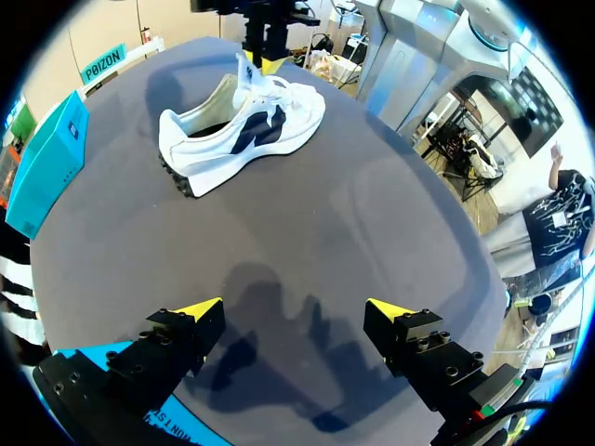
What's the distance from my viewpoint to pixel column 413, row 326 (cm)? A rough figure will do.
6 cm
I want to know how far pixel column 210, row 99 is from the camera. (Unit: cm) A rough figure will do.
21 cm
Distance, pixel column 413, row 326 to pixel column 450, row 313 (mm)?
322 mm
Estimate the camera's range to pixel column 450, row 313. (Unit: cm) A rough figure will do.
25 cm
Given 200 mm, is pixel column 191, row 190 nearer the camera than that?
no
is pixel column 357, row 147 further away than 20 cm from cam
yes
